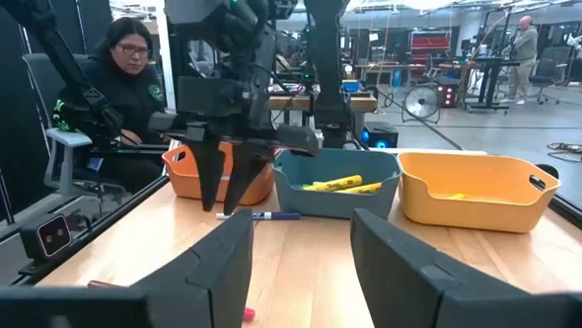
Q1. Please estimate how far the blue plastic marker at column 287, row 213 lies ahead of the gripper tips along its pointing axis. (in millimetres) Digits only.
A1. 378

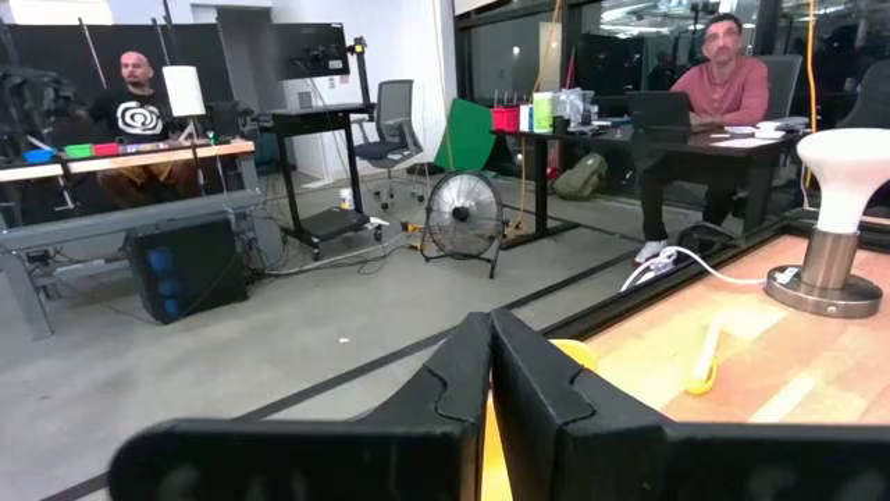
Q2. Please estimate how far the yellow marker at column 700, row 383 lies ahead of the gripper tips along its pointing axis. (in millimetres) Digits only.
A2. 211

